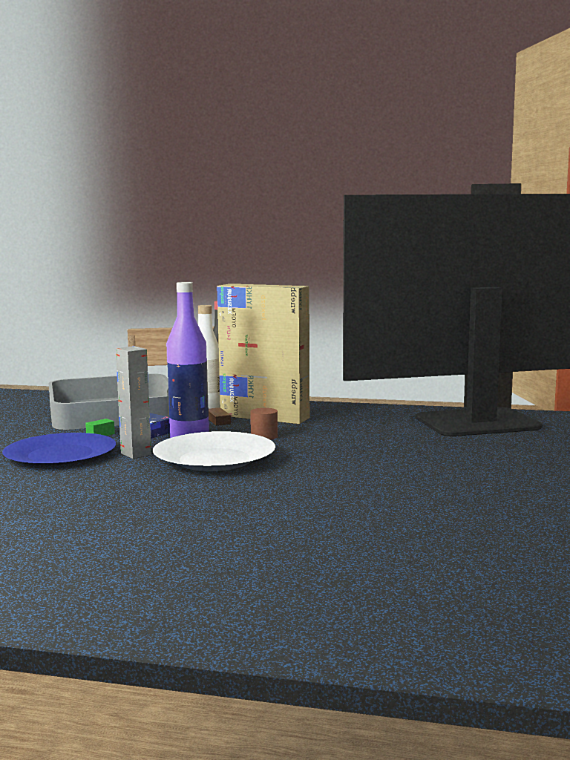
> What depth would a depth sensor at the camera report for the block @ <219, 416>? Measure in m.
1.71 meters.
> How far is pixel <163, 362> from me, looking through this camera? Measure in m.
3.91 meters.
> Which is nearer to us in this shot, pixel <561, 297> or pixel <401, 633>?
Pixel <401, 633>.
> Please report the distance between the lens and the monitor @ <457, 295>. Measure in m.
1.64 meters.
